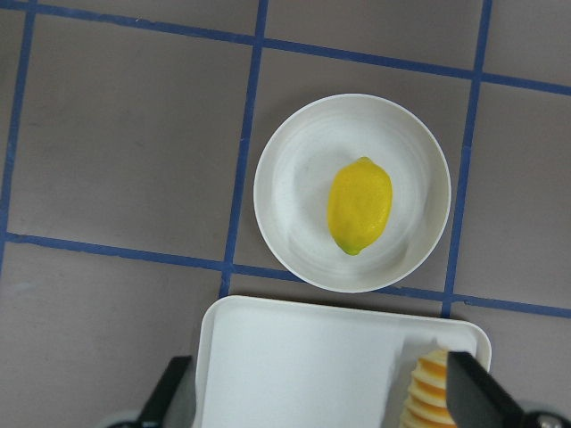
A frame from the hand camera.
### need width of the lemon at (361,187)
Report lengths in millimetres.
Maybe 58 mm.

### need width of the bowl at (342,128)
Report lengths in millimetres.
Maybe 199 mm.

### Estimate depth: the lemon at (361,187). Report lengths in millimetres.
384 mm or so.

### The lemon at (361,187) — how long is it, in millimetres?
I'd put the lemon at (361,187) at 95 mm.

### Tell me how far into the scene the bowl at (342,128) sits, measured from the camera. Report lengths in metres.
0.434 m.

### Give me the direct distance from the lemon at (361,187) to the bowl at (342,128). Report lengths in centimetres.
Around 8.3 cm.

